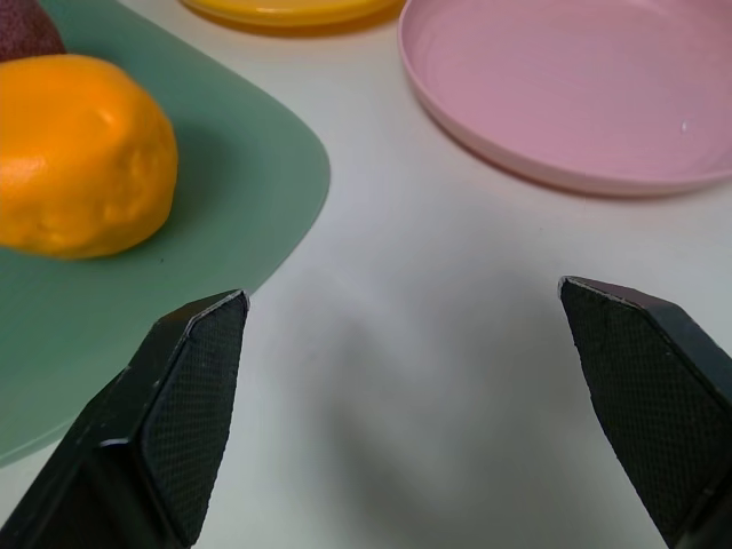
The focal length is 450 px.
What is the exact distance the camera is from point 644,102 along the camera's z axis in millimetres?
232

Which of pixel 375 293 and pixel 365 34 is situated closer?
pixel 375 293

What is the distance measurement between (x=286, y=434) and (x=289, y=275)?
6.1cm

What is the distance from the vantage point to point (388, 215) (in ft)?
0.640

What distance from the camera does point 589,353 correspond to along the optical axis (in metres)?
0.089

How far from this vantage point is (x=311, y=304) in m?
0.170

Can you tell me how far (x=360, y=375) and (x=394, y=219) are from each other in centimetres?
7.2

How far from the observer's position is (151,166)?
0.492ft

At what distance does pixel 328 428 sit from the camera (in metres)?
0.145

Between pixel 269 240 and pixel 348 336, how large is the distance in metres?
0.054

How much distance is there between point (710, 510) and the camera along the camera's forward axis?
6.0 cm

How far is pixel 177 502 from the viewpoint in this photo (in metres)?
0.064

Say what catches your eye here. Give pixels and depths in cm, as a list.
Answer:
- orange fruit (79, 156): 13.3 cm

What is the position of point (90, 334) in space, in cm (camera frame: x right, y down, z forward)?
(-9.5, 2.1, 15.7)

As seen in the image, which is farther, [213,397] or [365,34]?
[365,34]

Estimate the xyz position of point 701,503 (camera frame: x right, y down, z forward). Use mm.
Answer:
(46, 31, 61)

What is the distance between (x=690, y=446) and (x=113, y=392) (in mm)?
81
